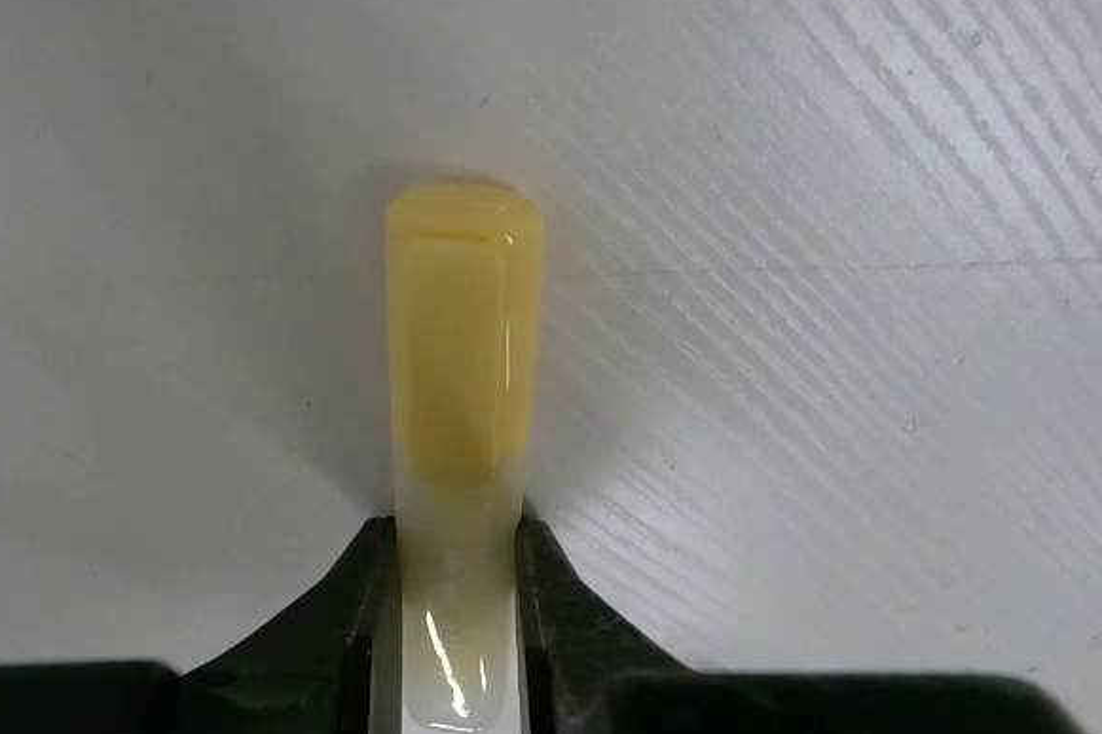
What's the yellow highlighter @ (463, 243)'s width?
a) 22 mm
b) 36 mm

a) 22 mm

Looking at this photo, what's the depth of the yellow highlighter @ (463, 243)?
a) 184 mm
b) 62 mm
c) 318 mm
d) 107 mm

d) 107 mm

